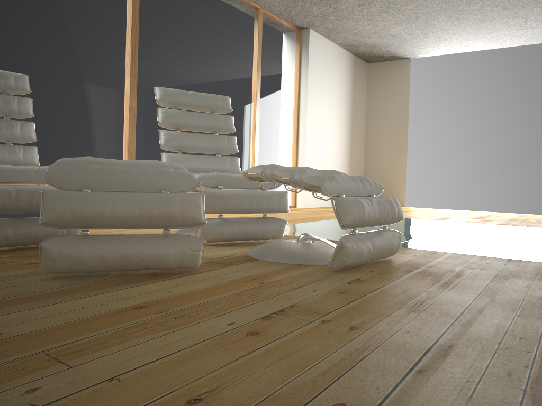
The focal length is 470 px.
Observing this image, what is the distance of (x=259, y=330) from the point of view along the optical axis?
1.12 metres

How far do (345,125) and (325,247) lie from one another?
5.46 meters

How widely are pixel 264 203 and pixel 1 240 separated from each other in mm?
1292

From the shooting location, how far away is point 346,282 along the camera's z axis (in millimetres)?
1704

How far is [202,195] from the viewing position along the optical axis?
1803 mm

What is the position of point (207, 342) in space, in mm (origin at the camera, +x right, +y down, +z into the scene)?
(-138, 336, 1024)

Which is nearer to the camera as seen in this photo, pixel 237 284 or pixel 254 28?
pixel 237 284

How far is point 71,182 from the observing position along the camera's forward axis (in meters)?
1.69

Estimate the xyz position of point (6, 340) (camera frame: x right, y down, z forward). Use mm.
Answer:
(-565, 323, 1000)

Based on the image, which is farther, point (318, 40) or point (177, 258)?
point (318, 40)

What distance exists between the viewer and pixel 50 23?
344 centimetres

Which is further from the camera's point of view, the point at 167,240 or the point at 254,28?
the point at 254,28

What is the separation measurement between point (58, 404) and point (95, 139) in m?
3.33

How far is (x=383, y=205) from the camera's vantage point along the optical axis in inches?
82.2

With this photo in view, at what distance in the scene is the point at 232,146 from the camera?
3.26 metres

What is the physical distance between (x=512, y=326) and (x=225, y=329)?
74 centimetres

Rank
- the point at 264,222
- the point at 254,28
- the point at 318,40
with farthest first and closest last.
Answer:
the point at 318,40, the point at 254,28, the point at 264,222

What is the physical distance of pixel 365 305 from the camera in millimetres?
1385

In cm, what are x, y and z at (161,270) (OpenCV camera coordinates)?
(-42, 31, 180)

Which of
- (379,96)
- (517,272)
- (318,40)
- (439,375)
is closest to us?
(439,375)

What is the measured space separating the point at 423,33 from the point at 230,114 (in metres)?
3.08

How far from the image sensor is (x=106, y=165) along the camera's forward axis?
1894 millimetres

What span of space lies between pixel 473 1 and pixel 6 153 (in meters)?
4.98
